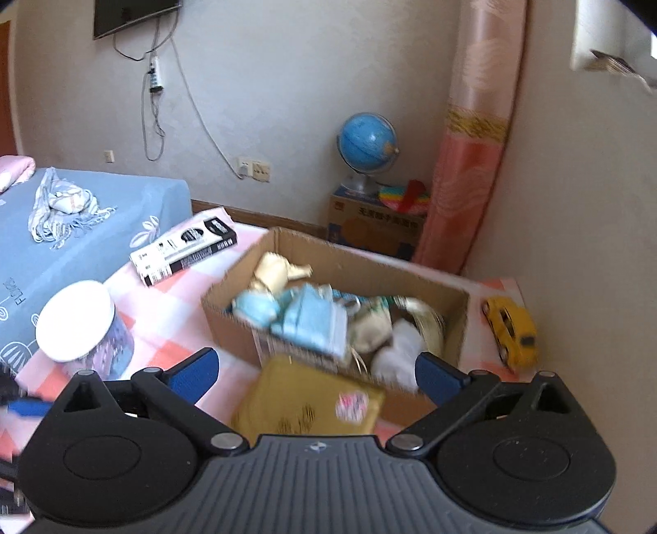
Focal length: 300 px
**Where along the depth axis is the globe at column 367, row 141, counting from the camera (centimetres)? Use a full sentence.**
The globe at column 367, row 141 has a depth from the camera of 89.8 centimetres.

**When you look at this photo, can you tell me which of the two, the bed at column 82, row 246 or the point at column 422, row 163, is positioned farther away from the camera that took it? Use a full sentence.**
Of the bed at column 82, row 246 and the point at column 422, row 163, the one farther from the camera is the point at column 422, row 163.

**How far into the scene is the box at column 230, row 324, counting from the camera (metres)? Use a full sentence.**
In camera coordinates, the box at column 230, row 324 has a depth of 0.252 metres.

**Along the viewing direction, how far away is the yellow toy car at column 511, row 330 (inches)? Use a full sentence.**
From the lens, the yellow toy car at column 511, row 330 is about 11.7 inches away.

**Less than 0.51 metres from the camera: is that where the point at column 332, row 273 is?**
Yes.

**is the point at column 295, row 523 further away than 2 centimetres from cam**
Yes.

